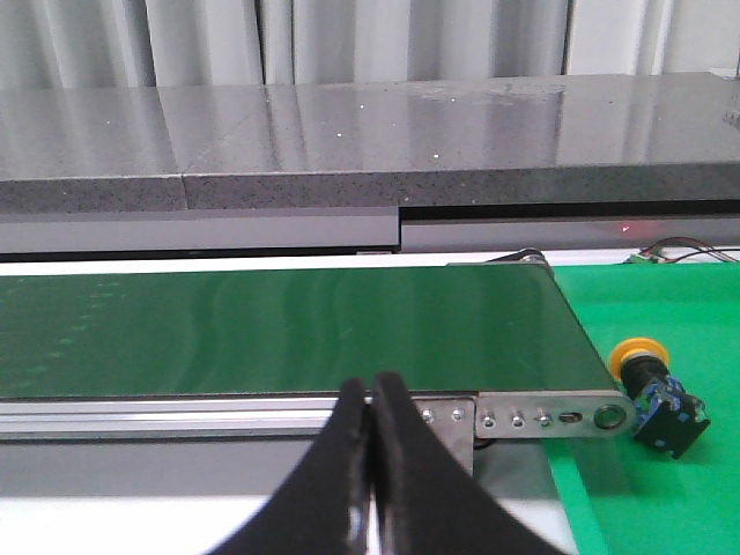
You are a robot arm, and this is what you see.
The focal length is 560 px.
(1) Not the pixel distance, the real one: how far is the surface at (415, 512) from the surface at (538, 496)?
1) 14 cm
2) 29 cm
3) 3 cm
4) 7 cm
Solution: 2)
(2) Please verify whether the lens is less than 13 cm from the surface at (397, 475).
1) Yes
2) No
Solution: 1)
(3) For this image, determine the depth of the surface at (415, 512).
1) 52 cm
2) 27 cm
3) 14 cm
4) 7 cm
Solution: 4)
(4) Estimate the distance from the camera to the surface at (582, 427).
1) 30 cm
2) 307 cm
3) 65 cm
4) 142 cm
Solution: 1)
(5) Would the surface at (538, 496) be more than 10 cm from the camera in this shot?
1) Yes
2) No
Solution: 1)
(6) depth of the surface at (169, 209)
1) 104 cm
2) 60 cm
3) 180 cm
Solution: 2)
